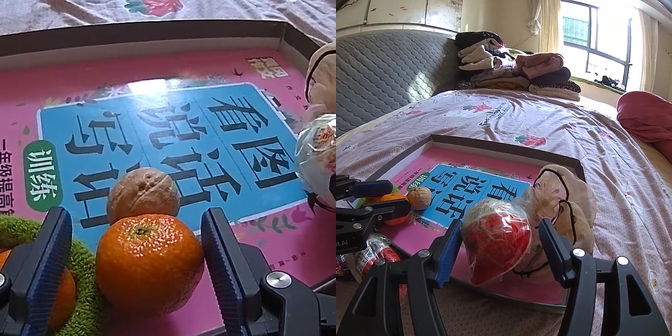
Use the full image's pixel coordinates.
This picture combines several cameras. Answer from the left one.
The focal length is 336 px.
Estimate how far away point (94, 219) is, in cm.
16.2
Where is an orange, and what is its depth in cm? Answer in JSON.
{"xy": [149, 265], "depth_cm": 10.1}
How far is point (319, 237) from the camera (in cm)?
15.9
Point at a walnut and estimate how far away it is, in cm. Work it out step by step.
Location: (143, 195)
Endpoints: (108, 198), (177, 189)
Apparent size = sqrt((177 - 108)^2 + (198 - 189)^2) = 70 px
Actual size: about 3.2 cm
Distance from the camera = focal length * actual size / apparent size = 336 * 3.2 / 70 = 15.4 cm
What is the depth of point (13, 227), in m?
0.132
